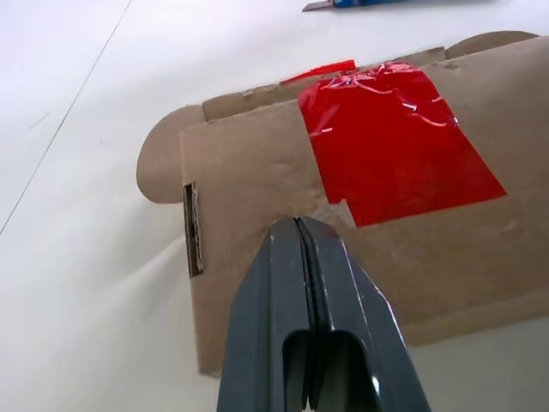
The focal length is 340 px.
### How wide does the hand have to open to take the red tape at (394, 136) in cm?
It measures about 5.2 centimeters.

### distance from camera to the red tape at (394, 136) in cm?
Roughly 11.6 centimeters from the viewpoint.

